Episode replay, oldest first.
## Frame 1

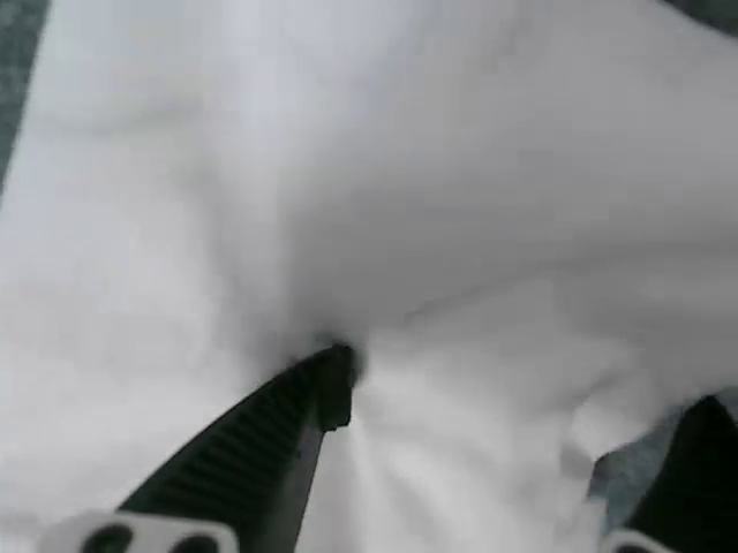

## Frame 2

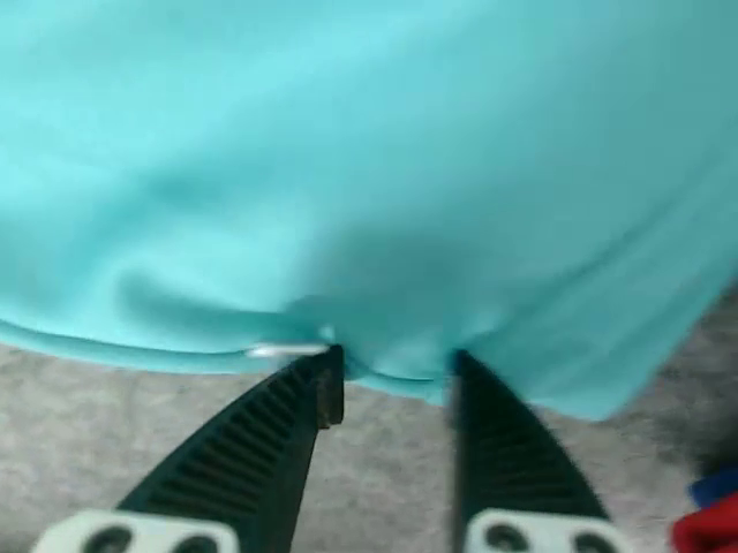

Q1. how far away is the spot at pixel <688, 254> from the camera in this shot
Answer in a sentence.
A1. From where the picture was taken, the spot at pixel <688, 254> is about 0.107 metres away.

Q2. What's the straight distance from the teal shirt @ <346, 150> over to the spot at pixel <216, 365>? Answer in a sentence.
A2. As the crow flies, the teal shirt @ <346, 150> to the spot at pixel <216, 365> is 0.065 metres.

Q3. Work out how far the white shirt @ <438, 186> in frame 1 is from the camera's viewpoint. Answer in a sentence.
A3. Looking through the camera, the white shirt @ <438, 186> in frame 1 is about 0.114 metres away.

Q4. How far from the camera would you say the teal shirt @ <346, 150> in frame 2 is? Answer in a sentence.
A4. From the lens, the teal shirt @ <346, 150> in frame 2 is about 0.107 metres away.

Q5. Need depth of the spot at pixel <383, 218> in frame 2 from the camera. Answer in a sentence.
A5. Relative to the camera, the spot at pixel <383, 218> in frame 2 sits at a depth of 0.114 metres.

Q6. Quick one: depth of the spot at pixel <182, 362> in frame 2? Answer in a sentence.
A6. The distance from the camera to the spot at pixel <182, 362> in frame 2 is 0.133 metres.

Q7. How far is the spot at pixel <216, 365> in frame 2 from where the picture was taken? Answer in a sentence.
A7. The photo places the spot at pixel <216, 365> in frame 2 at a depth of 0.134 metres.

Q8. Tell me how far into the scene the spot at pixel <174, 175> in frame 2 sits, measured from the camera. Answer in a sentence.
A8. The spot at pixel <174, 175> in frame 2 has a depth from the camera of 0.113 metres.

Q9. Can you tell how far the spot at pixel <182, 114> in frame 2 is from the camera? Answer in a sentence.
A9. The camera sees the spot at pixel <182, 114> in frame 2 at a depth of 0.106 metres.

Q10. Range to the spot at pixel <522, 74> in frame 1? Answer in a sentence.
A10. Relative to the camera, the spot at pixel <522, 74> in frame 1 sits at a depth of 0.103 metres.

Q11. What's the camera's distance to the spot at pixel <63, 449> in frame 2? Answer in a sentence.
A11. Looking through the camera, the spot at pixel <63, 449> in frame 2 is about 0.170 metres away.

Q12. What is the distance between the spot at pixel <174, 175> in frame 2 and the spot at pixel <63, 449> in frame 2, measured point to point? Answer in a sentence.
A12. The distance of the spot at pixel <174, 175> in frame 2 from the spot at pixel <63, 449> in frame 2 is about 0.112 metres.

